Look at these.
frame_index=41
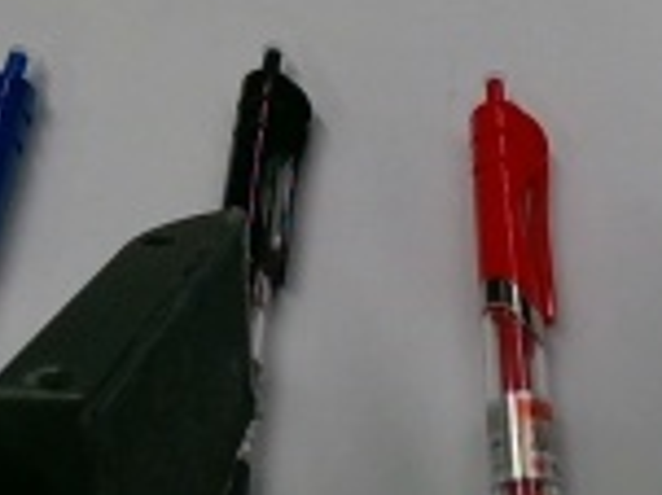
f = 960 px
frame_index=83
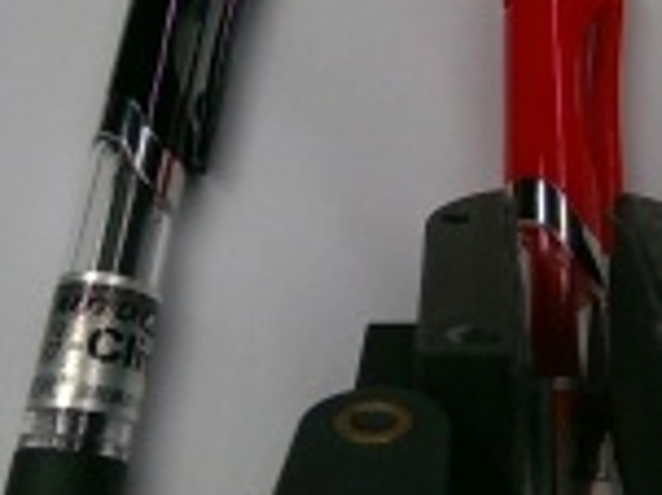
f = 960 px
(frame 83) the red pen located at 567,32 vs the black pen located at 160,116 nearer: The red pen.
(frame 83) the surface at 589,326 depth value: 0.087 metres.
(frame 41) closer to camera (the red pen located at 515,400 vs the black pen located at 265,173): The red pen.
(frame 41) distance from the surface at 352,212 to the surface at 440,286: 0.025 metres.
